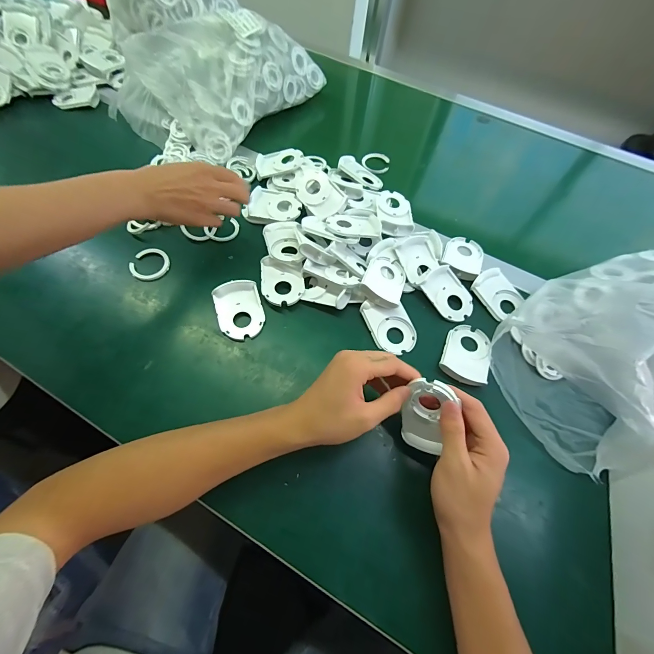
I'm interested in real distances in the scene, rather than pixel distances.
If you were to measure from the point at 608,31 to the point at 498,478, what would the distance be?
211.8cm

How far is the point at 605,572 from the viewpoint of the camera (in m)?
0.323

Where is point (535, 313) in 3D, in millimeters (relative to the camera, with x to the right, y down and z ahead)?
(269, -18, 414)

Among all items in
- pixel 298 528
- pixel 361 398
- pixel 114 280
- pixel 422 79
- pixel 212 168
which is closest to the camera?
pixel 361 398

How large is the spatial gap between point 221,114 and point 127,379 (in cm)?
46.4

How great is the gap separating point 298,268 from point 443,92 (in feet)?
6.328

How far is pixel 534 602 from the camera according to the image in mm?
316

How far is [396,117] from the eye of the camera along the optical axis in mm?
1746

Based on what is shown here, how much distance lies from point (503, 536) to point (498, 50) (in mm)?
2153

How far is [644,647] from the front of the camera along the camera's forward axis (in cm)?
27.3

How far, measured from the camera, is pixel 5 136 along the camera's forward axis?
57.3 centimetres

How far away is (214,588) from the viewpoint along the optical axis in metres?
0.445

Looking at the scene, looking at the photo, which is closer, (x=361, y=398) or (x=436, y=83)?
(x=361, y=398)

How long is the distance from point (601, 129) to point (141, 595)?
2.404 meters

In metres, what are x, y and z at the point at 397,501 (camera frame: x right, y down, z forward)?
(0.074, 0.184, 0.339)

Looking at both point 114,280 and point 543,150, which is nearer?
point 114,280

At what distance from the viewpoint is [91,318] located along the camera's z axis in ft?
1.356

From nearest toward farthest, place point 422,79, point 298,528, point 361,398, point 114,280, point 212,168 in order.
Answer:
point 361,398 → point 298,528 → point 212,168 → point 114,280 → point 422,79

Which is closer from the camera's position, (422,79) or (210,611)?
(210,611)

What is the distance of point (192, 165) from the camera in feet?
1.196

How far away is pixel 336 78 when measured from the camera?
1165 mm

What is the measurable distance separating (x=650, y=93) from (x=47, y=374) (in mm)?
2323

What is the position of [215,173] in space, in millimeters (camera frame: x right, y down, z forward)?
(-139, -192, 388)
